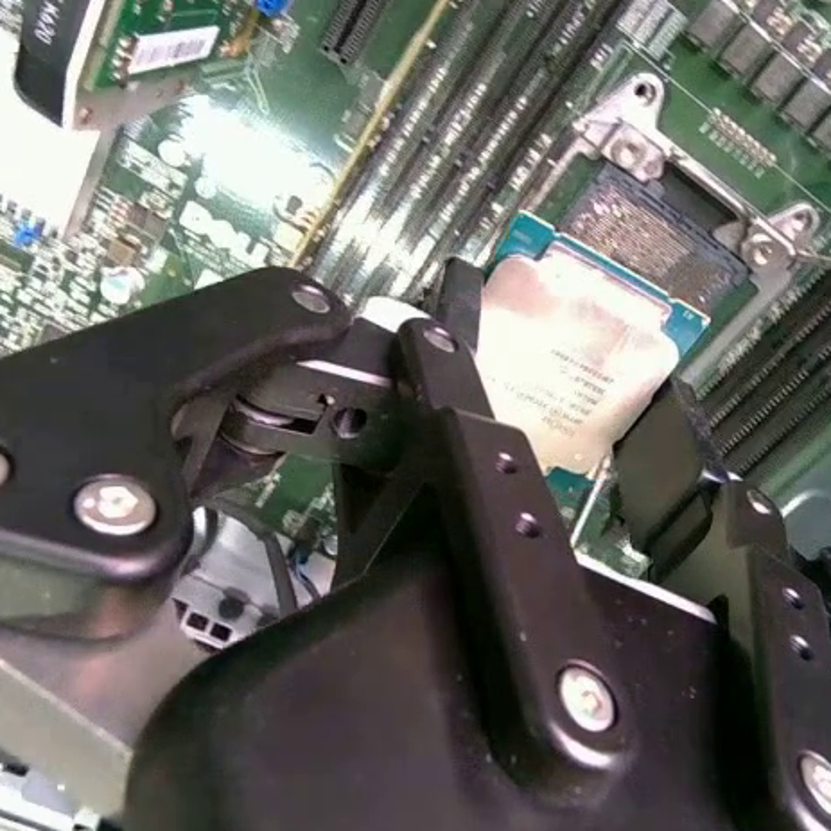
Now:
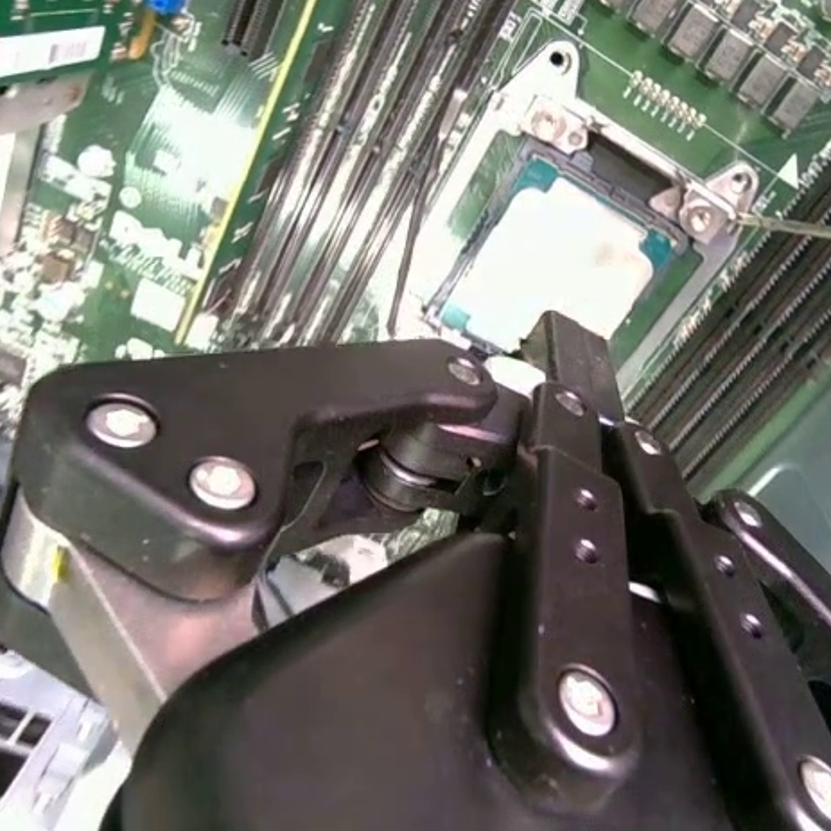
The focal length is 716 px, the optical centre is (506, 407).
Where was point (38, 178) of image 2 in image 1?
[115, 163]
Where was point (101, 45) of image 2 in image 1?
[213, 44]
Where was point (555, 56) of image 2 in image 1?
[640, 88]
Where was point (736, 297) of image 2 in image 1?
[785, 329]
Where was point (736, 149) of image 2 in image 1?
[801, 190]
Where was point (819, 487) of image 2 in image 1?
out of view
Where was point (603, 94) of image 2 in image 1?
[682, 127]
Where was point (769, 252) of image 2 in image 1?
[821, 289]
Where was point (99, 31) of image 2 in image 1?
[215, 30]
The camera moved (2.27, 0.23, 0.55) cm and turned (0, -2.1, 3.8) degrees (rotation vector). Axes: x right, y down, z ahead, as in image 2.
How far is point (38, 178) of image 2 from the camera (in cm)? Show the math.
In image 1: (115, 163)
Lens distortion: small
Corrected for the turn = (115, 163) rotated by (0, 2.1, -3.8) degrees = (134, 193)
Disparity in x = 134 - 38 = 96 px
Pixels from centre = 134 - 506 = -372 px
Depth = (focal length × move right - pixels from centre × move ahead) / disparity = (716 × 2.27 - (-372) × 0.55) / 96 = (1625.32 - (-204.6)) / 96 = 1829.92 / 96 = 19.1 cm
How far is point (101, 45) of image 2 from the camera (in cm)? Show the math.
In image 1: (213, 44)
Lens distortion: small
Corrected for the turn = (213, 44) rotated by (0, 2.1, -3.8) degrees = (220, 68)
Disparity in x = 220 - 101 = 119 px
Pixels from centre = 220 - 506 = -286 px
Depth = (focal length × move right - pixels from centre × move ahead) / disparity = (716 × 2.27 - (-286) × 0.55) / 119 = (1625.32 - (-157.3)) / 119 = 1782.62 / 119 = 15.0 cm
